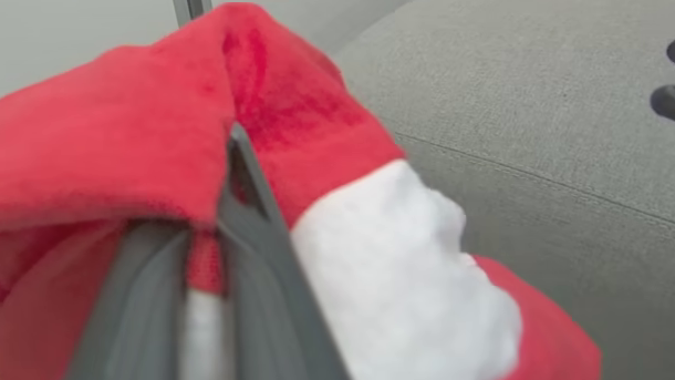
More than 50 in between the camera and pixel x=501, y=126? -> no
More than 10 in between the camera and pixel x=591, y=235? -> yes
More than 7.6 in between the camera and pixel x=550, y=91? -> yes
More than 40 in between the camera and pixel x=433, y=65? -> no
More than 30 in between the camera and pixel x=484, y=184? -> no
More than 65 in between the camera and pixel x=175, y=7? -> no
